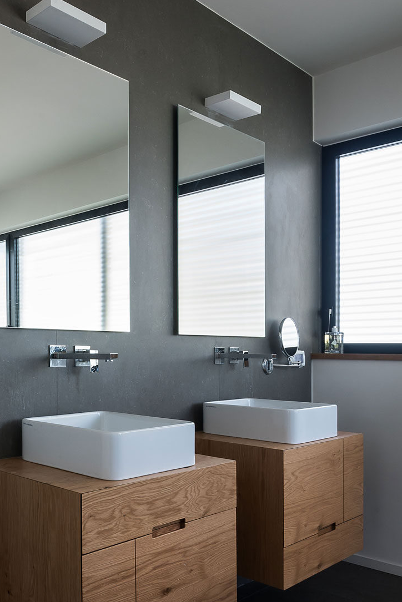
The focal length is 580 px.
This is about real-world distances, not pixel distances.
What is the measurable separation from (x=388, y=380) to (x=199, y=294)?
1141 millimetres

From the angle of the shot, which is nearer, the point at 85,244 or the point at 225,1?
the point at 85,244

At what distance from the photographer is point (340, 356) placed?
3.13 metres

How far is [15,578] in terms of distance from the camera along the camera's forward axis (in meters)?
1.64

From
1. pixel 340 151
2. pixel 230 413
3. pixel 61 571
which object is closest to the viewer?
pixel 61 571

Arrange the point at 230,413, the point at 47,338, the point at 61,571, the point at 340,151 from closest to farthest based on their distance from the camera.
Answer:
the point at 61,571 → the point at 47,338 → the point at 230,413 → the point at 340,151

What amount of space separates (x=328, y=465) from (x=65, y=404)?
107 cm

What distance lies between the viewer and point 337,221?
10.9 ft

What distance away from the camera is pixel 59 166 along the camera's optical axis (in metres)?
2.06

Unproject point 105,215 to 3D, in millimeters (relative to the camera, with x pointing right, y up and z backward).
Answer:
(-355, 321, -2179)

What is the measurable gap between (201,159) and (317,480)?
1.43 m

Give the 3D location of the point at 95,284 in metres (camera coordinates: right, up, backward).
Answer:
(-0.39, 0.06, -2.14)

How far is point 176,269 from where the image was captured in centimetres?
246

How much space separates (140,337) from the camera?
7.49ft

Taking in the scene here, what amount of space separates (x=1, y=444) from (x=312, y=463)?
1139mm

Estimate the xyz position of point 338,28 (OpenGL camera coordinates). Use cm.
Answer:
(67, 133, -284)

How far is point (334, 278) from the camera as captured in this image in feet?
10.9

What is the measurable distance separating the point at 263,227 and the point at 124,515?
5.73 ft

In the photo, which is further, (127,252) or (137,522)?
(127,252)

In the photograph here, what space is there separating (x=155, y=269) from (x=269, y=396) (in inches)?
38.2

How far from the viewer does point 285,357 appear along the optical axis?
2.99 m

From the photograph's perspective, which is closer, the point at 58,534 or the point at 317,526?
the point at 58,534

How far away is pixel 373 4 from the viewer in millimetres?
2642
